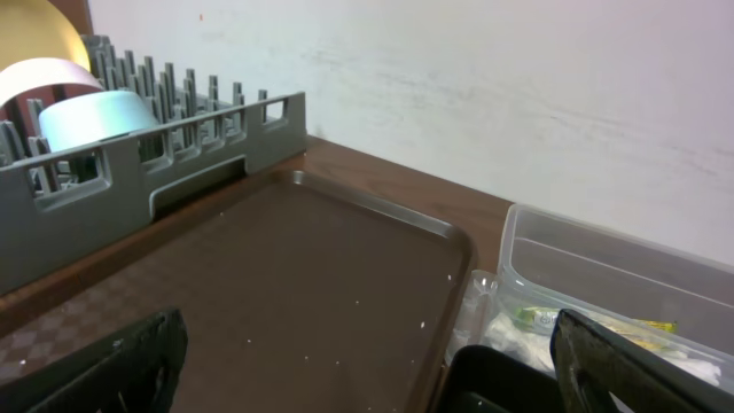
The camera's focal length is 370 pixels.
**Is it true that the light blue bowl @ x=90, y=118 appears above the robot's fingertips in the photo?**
yes

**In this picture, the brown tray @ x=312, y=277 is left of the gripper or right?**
left

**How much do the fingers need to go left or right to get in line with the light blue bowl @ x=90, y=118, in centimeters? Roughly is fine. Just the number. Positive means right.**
-28

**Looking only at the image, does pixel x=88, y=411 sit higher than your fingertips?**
no

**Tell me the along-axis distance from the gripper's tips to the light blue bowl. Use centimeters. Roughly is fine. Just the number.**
30

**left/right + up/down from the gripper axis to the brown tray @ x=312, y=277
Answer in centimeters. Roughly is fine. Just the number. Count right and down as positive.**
[-5, 14]

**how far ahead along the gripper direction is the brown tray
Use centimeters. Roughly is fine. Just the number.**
23

